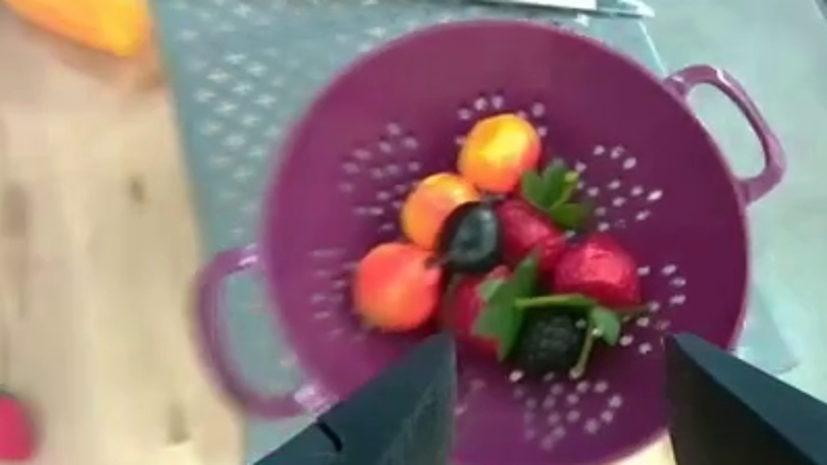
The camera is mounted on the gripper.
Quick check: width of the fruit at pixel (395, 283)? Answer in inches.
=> 1.1
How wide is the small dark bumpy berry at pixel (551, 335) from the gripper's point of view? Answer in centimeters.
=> 2.3
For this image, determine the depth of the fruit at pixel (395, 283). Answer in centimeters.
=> 22.6
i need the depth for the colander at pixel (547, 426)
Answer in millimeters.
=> 209
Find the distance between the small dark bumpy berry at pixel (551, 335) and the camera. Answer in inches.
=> 9.2
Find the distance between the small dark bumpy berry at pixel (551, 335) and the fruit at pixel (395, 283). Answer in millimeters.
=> 56
